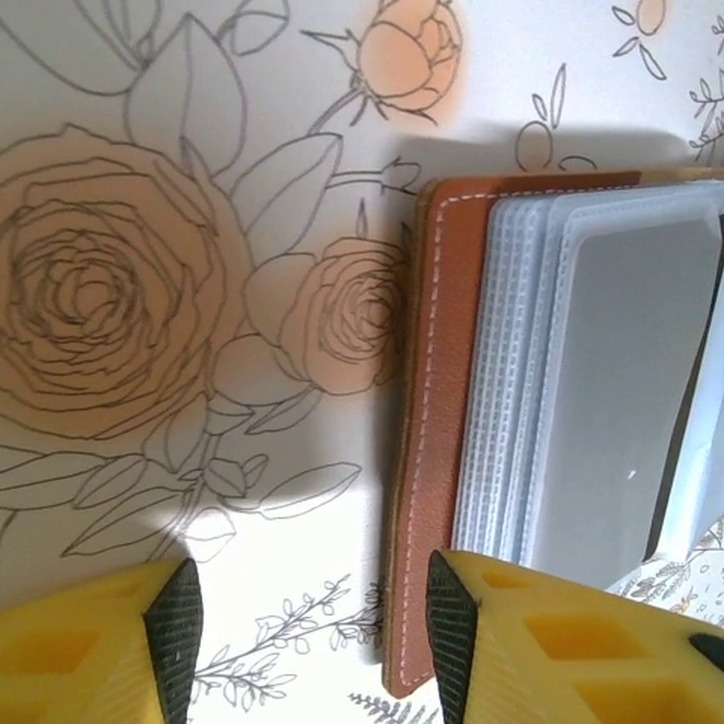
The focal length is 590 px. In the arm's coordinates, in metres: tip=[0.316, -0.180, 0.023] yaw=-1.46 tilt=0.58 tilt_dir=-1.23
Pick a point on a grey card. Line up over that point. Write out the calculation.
Grey card: pixel (635, 377)
Going straight down, the gripper lands at: (281, 546)
Error right in the image ≈ 0.072 m
Error up in the image ≈ 0.021 m
Image right, in the arm's axes = (cos(yaw), sin(yaw)) = (cos(-1.46), sin(-1.46)) = (0.111, -0.994)
Image up, in the arm's axes = (-sin(yaw), cos(yaw)) = (0.994, 0.111)
Move = error right × image right + error up × image up = 0.072 × (0.111, -0.994) + 0.021 × (0.994, 0.111) = (0.029, -0.069) m
Goal = tip + move = (0.316, -0.180) + (0.029, -0.069) = (0.345, -0.249) m
Length of the move = √(0.029² + (-0.069)²) = 0.075 m
Lined up to begin with (within 0.02 m)? 0.075 ≥ 0.02, so no
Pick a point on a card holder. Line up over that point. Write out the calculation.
Card holder: pixel (415, 453)
Going straight down, the gripper lands at: (281, 546)
Error right in the image ≈ 0.023 m
Error up in the image ≈ 0.015 m
Image right, in the arm's axes = (cos(yaw), sin(yaw)) = (cos(-1.46), sin(-1.46)) = (0.111, -0.994)
Image up, in the arm's axes = (-sin(yaw), cos(yaw)) = (0.994, 0.111)
Move = error right × image right + error up × image up = 0.023 × (0.111, -0.994) + 0.015 × (0.994, 0.111) = (0.017, -0.021) m
Goal = tip + move = (0.316, -0.180) + (0.017, -0.021) = (0.333, -0.201) m
Length of the move = √(0.017² + (-0.021)²) = 0.027 m
Lined up to begin with (within 0.02 m)? 0.027 ≥ 0.02, so no
